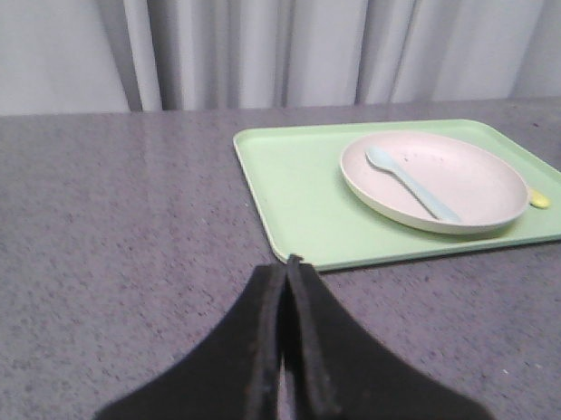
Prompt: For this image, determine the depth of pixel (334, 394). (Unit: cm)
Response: 6.3

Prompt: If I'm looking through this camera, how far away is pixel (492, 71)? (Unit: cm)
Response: 77.1

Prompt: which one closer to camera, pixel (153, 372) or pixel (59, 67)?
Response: pixel (153, 372)

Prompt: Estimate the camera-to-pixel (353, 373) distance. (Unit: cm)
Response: 6.9

